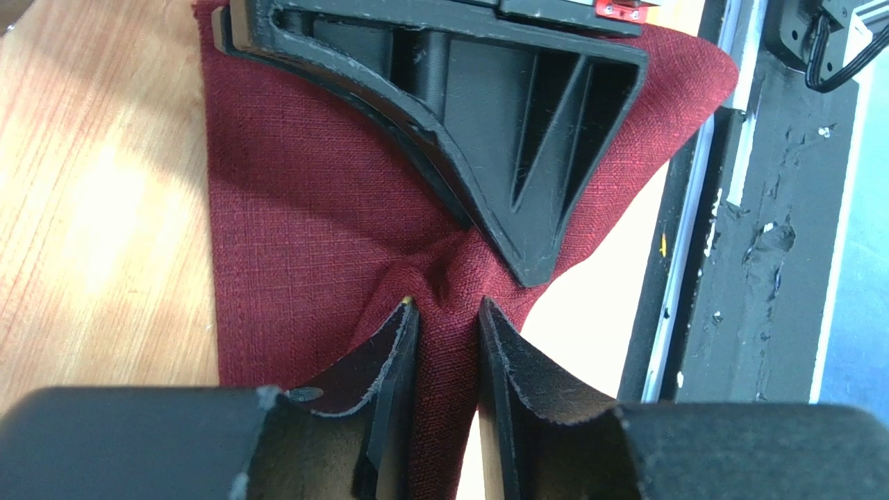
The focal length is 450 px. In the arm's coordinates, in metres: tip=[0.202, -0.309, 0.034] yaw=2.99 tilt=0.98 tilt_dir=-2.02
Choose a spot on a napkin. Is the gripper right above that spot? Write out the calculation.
Napkin: pixel (303, 208)
Spot straight below the gripper: (448, 311)
Offset right in the image ≈ -0.044 m
Offset up in the image ≈ 0.035 m
Image right, in the arm's axes = (cos(yaw), sin(yaw)) = (cos(2.99), sin(2.99)) = (-0.989, 0.151)
Image up, in the arm's axes = (-sin(yaw), cos(yaw)) = (-0.151, -0.989)
Move = offset right × image right + offset up × image up = -0.044 × (-0.989, 0.151) + 0.035 × (-0.151, -0.989) = (0.038, -0.041) m
Target = tip + move = (0.202, -0.309) + (0.038, -0.041) = (0.240, -0.350) m
Distance to move = √(0.038² + (-0.041)²) = 0.056 m
Lined up (within 0.02 m)? 0.056 ≥ 0.02, so no
